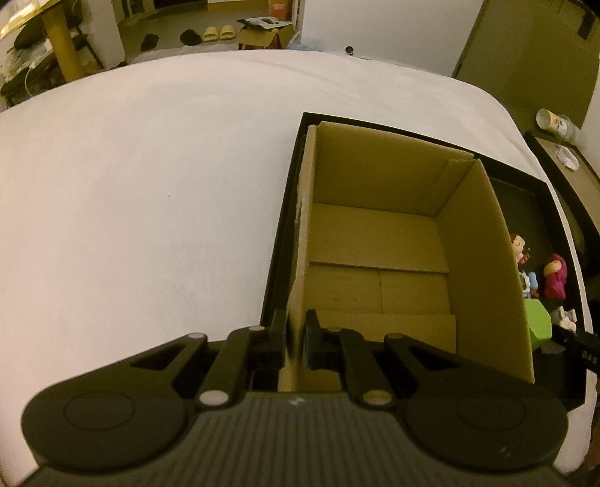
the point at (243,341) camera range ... 8.9cm.
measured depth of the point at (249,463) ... 3.8cm.
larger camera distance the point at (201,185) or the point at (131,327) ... The point at (201,185).
